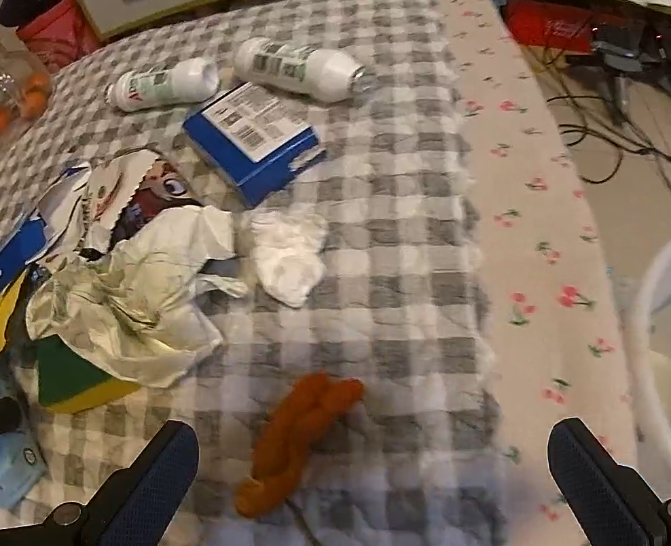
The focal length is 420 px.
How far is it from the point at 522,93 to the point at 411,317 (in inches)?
7.75

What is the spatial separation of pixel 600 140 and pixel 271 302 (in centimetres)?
69.1

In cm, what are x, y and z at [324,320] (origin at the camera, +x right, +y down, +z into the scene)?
(-0.5, 2.3, 19.8)

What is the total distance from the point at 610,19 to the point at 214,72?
83.5cm

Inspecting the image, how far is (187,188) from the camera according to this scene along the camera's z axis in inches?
8.68

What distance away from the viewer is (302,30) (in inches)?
13.47

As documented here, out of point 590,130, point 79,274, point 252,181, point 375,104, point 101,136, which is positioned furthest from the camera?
point 590,130

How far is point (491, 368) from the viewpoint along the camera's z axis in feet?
0.569

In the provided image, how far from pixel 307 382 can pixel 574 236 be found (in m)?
0.159

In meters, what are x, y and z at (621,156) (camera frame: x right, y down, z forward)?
(0.491, -0.217, 0.589)

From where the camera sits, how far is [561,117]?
649mm

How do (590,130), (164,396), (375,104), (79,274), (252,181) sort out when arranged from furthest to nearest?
(590,130), (375,104), (252,181), (164,396), (79,274)

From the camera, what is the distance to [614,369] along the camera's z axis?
0.528ft

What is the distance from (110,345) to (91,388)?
42 mm

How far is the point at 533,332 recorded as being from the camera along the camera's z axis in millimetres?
182

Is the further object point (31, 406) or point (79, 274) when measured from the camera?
point (31, 406)

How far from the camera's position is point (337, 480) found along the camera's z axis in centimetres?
16.1

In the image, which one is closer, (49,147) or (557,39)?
(49,147)

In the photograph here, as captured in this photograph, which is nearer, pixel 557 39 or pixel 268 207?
pixel 268 207

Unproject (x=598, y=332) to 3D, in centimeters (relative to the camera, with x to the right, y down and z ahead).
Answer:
(12.6, 2.7, 17.1)

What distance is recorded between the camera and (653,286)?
183 mm

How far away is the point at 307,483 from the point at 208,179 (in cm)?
19.6

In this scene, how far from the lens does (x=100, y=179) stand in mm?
201
